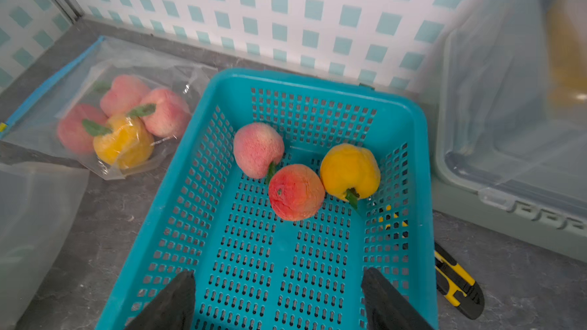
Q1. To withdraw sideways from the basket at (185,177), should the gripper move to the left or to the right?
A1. right

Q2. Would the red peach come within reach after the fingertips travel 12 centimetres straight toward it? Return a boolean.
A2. False

